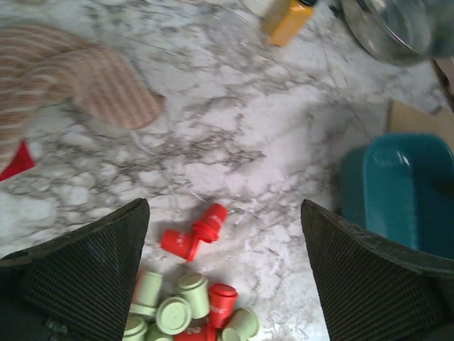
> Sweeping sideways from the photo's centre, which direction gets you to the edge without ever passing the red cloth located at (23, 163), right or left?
Right
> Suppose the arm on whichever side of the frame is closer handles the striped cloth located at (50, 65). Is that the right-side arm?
No
